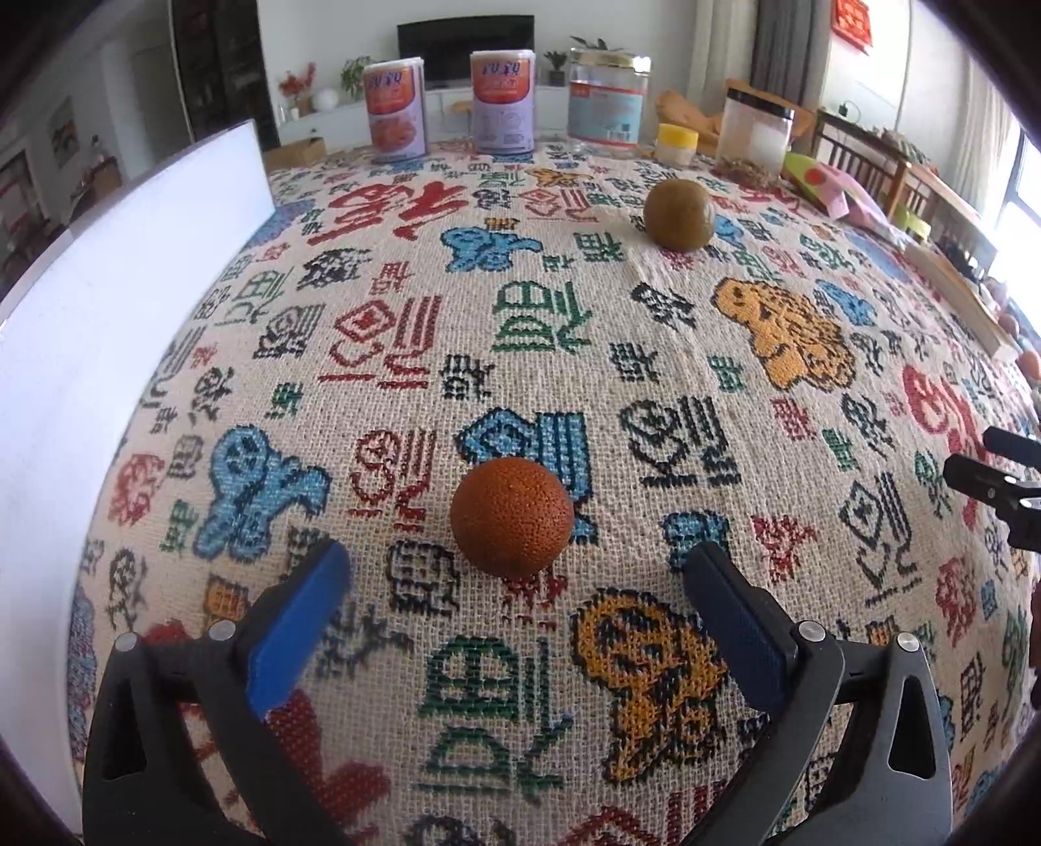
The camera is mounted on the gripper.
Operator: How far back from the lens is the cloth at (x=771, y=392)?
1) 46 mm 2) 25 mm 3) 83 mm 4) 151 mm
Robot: 4) 151 mm
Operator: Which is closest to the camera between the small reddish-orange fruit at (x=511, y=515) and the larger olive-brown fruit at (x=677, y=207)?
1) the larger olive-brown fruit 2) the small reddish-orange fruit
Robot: 2) the small reddish-orange fruit
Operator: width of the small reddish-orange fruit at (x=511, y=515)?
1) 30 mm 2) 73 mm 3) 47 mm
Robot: 1) 30 mm
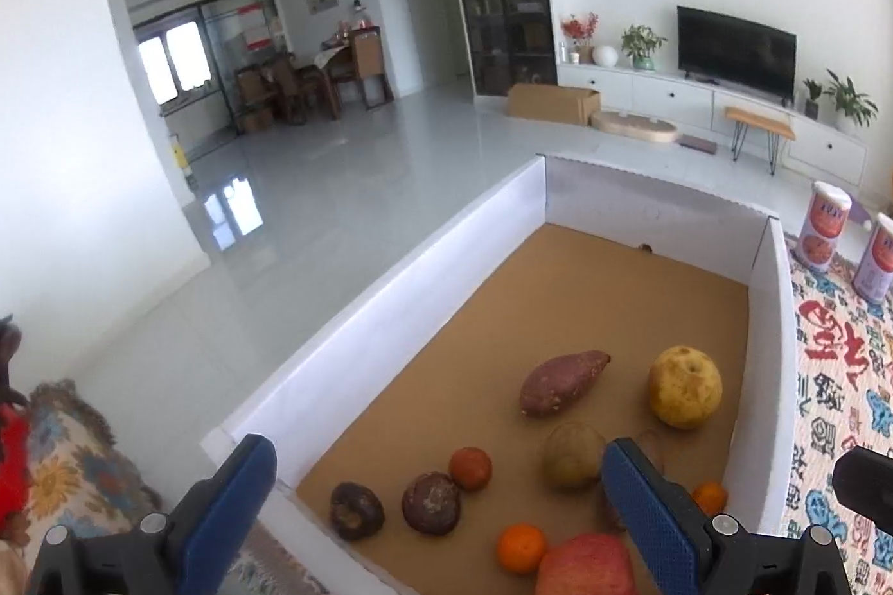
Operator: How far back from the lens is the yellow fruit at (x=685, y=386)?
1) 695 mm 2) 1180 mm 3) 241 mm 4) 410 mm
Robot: 3) 241 mm
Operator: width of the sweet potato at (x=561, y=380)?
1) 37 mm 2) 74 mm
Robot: 1) 37 mm
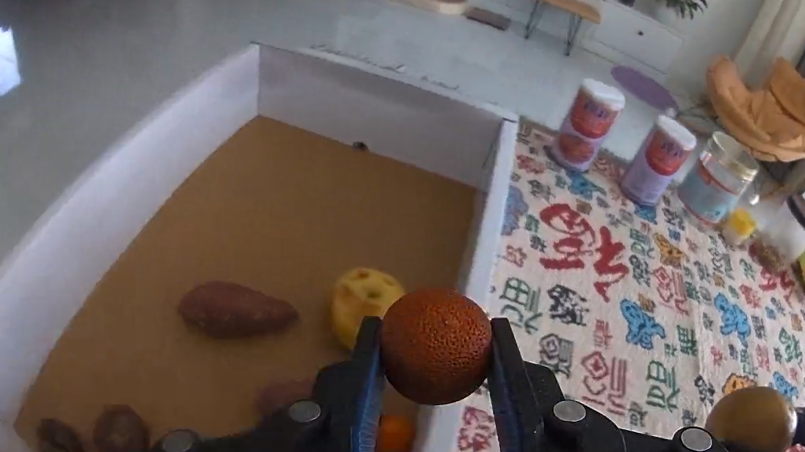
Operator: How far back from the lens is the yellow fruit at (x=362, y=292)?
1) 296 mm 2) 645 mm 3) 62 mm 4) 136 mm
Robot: 1) 296 mm
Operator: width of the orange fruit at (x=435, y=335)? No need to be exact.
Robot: 29 mm.
